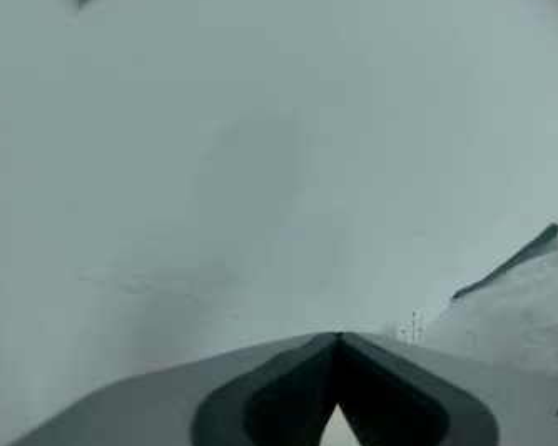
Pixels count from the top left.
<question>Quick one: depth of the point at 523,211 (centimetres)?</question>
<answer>Roughly 48.3 centimetres</answer>
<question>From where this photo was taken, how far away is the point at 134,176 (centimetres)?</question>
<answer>Roughly 48.1 centimetres</answer>
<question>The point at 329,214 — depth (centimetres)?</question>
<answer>Roughly 48.5 centimetres</answer>
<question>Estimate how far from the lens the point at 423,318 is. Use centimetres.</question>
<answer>Roughly 49.1 centimetres</answer>
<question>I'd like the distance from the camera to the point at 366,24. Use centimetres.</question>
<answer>Roughly 46.2 centimetres</answer>
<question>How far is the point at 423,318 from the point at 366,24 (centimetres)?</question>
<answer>Roughly 69.8 centimetres</answer>
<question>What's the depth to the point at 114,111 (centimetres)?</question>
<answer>Roughly 47.1 centimetres</answer>
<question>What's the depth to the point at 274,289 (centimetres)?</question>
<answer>Roughly 49.5 centimetres</answer>
